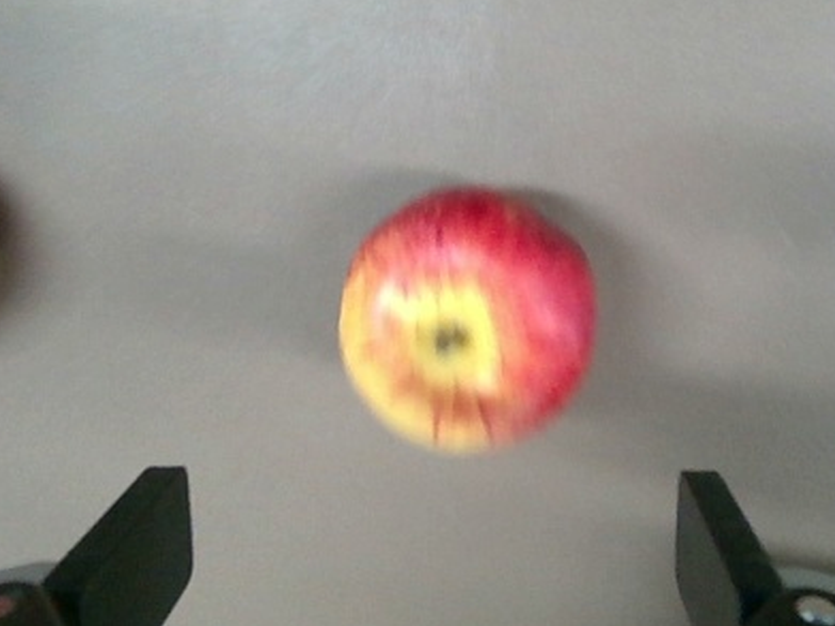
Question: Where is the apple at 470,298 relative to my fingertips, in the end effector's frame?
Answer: 7mm right, 33mm up, 54mm forward.

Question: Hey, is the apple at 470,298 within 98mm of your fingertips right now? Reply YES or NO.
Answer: YES.

